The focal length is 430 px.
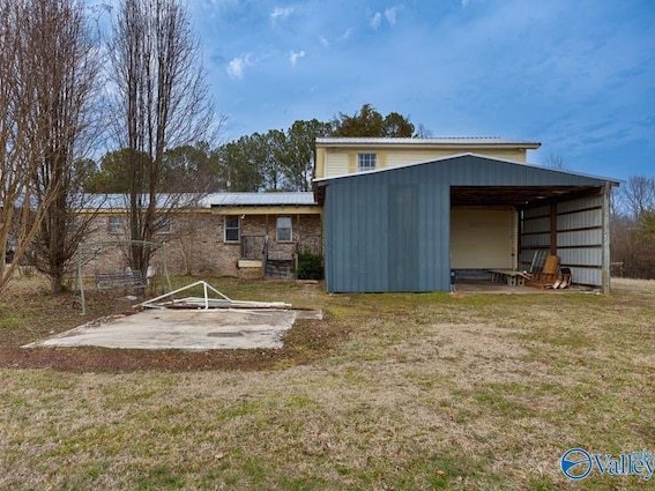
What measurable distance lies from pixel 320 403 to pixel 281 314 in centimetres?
458

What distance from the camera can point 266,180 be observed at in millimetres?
29092

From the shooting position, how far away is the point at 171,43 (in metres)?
11.3

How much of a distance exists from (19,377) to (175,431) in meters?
2.28

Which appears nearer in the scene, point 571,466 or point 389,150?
point 571,466

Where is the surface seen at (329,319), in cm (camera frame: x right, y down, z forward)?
(4, 130, 761)

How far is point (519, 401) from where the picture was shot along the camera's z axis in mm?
3707

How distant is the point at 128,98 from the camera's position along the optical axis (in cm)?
1098

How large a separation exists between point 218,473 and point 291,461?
435 millimetres

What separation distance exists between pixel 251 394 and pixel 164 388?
0.82 meters

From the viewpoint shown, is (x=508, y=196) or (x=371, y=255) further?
(x=508, y=196)

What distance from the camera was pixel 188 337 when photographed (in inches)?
235

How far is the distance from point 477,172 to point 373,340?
6.86m

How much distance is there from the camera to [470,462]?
265 centimetres

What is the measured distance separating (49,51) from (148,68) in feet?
9.93

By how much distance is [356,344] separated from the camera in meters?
5.74

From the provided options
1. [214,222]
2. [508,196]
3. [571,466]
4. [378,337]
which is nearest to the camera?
[571,466]

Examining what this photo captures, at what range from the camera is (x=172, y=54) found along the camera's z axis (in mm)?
11276

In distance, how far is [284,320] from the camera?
742cm

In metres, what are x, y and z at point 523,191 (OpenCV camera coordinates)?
(5.70, -1.58, 12.79)

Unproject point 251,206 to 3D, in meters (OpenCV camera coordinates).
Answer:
(-2.97, -1.53, 16.66)

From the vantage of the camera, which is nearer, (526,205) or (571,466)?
(571,466)

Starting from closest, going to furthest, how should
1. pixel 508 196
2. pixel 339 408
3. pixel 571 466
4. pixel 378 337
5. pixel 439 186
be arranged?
1. pixel 571 466
2. pixel 339 408
3. pixel 378 337
4. pixel 439 186
5. pixel 508 196
